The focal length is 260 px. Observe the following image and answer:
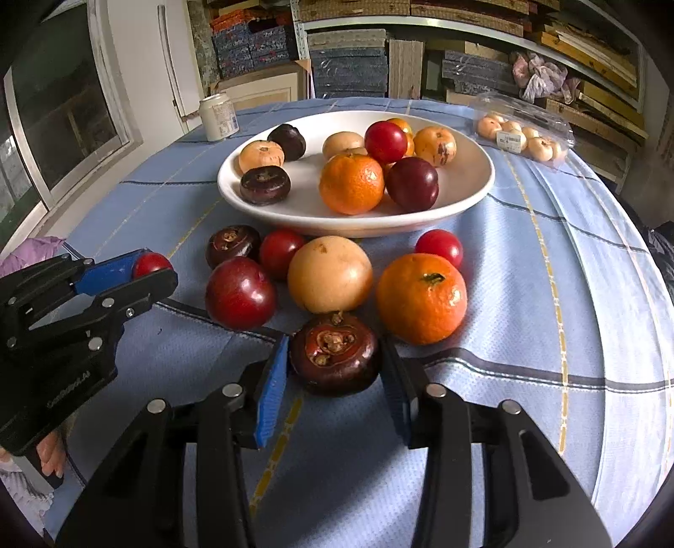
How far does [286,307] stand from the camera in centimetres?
15.3

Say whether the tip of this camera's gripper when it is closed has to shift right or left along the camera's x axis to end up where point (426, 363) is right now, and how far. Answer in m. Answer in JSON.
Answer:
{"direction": "right", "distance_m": 0.045}

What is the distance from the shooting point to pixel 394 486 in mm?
83

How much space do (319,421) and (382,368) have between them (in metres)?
0.040

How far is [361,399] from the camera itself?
0.373 feet

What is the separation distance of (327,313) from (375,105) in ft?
1.611

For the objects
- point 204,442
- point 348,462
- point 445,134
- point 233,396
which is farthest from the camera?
point 445,134

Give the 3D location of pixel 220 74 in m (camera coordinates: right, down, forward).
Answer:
(-0.728, -1.309, 1.163)

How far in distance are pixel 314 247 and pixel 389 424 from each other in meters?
0.094

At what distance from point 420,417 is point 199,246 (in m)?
0.206

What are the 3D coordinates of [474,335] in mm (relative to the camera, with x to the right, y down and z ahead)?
(73, 30, 117)

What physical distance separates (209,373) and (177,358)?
0.028 metres

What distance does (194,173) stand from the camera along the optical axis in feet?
1.026

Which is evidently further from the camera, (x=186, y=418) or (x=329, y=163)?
(x=329, y=163)

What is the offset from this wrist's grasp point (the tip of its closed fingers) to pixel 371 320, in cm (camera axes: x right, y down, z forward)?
(2.0, -1.3, 1.1)

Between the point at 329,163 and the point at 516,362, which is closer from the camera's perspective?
the point at 516,362

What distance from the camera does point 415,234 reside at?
17.9 cm

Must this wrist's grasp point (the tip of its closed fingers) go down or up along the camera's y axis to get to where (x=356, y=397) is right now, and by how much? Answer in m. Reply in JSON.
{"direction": "down", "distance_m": 0.021}

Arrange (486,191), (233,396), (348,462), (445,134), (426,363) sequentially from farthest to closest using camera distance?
1. (445,134)
2. (486,191)
3. (426,363)
4. (348,462)
5. (233,396)

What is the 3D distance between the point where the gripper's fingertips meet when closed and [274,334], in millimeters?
37

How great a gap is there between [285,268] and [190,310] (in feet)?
0.249

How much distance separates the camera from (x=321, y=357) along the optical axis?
0.356ft

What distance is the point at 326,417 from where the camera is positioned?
0.359 feet

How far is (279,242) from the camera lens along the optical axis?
0.152 meters

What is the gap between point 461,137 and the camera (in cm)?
22.9

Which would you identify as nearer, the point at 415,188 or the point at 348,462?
the point at 348,462

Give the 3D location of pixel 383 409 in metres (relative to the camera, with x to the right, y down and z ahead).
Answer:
(0.024, 0.062, 0.109)
